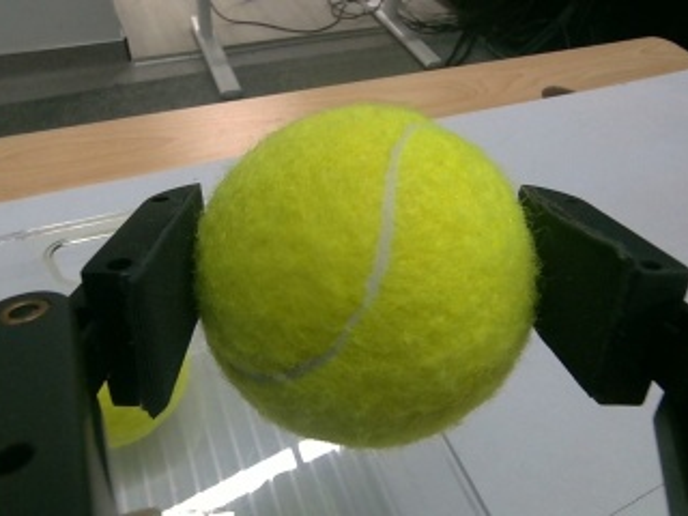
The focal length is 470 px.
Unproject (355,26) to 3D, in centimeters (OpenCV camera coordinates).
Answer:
(4.7, -94.9, 190.5)

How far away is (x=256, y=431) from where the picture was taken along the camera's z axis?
0.708 ft

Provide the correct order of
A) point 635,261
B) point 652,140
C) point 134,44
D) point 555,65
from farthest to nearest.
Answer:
point 134,44 → point 555,65 → point 652,140 → point 635,261

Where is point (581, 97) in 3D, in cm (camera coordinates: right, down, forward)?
(23.5, -15.9, 46.8)

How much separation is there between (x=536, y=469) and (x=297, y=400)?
0.627 ft

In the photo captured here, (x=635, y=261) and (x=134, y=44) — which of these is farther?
(x=134, y=44)

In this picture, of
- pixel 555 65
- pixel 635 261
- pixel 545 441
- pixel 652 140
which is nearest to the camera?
pixel 635 261

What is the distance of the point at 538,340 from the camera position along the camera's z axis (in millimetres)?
276

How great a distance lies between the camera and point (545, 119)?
0.435m

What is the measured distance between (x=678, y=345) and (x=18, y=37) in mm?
1834

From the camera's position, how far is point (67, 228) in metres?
0.198

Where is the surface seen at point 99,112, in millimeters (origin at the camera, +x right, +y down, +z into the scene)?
(-742, -441, 1378)

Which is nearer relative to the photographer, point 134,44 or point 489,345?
point 489,345

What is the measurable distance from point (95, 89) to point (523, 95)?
1.415 metres

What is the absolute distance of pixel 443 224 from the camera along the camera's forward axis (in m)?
0.080

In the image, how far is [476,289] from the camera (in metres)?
0.081

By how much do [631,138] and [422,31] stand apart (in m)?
1.720

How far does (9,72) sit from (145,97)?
1.464 ft

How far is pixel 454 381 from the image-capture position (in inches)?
3.21

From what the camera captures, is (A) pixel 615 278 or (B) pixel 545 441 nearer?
(A) pixel 615 278

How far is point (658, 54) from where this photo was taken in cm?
60.0

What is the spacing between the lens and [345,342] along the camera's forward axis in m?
0.078
